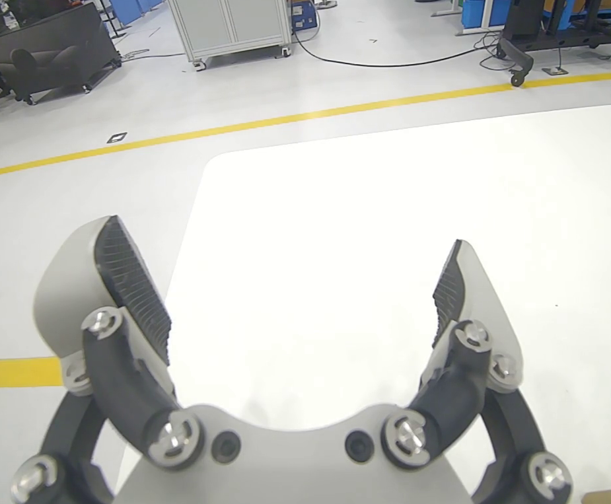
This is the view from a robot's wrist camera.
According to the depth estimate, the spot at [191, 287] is thirty-two centimetres from the camera.
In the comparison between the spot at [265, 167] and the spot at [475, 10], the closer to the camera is the spot at [265, 167].
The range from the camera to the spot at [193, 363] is twenty-seven centimetres.
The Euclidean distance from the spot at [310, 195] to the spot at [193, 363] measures twenty-two centimetres.
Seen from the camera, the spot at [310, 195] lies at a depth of thirty-eight centimetres.
